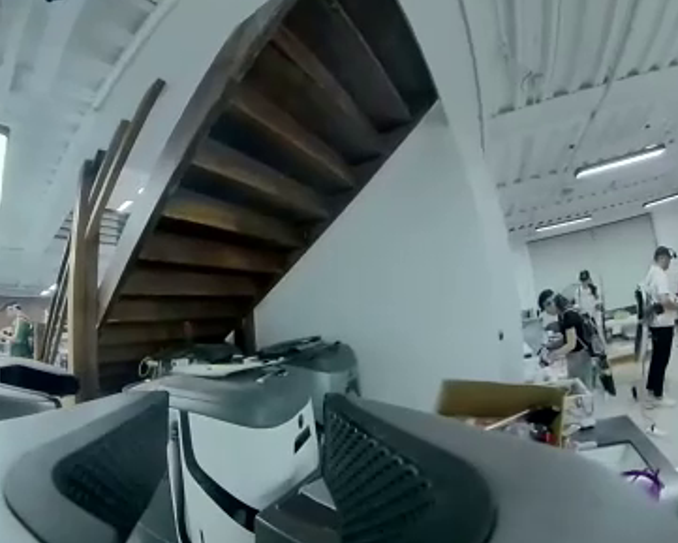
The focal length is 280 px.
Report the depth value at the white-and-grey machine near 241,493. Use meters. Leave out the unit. 0.70
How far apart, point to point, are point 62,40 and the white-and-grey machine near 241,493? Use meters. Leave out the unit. 1.67
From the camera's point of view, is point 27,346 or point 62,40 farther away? point 27,346
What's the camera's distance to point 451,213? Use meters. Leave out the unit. 1.74
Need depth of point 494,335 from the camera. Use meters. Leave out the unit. 1.61
